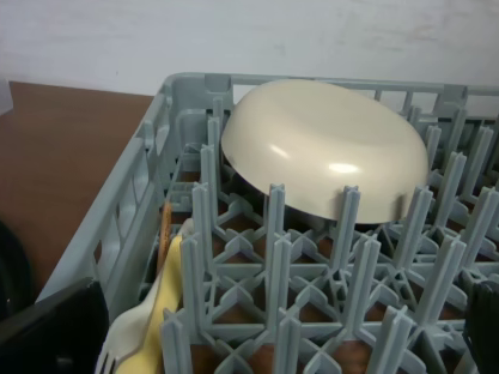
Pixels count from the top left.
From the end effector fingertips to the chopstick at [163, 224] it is 25.9 centimetres.
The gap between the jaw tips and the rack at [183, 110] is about 38.0 centimetres.
